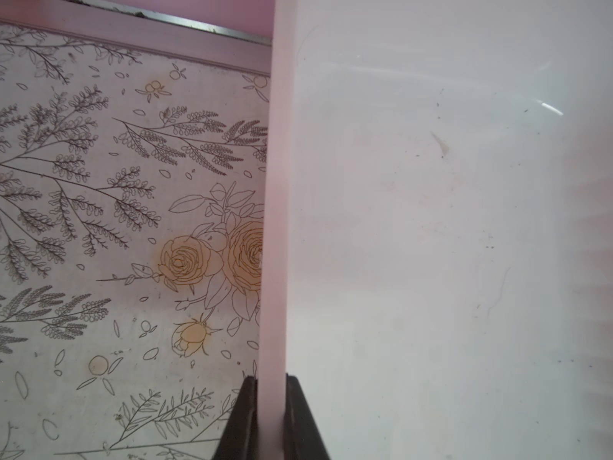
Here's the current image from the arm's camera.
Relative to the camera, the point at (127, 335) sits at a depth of 12.1 cm.
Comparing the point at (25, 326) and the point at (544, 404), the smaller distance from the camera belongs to the point at (25, 326).
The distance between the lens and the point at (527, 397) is 16.3 cm.
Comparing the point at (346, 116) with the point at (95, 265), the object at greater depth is the point at (346, 116).
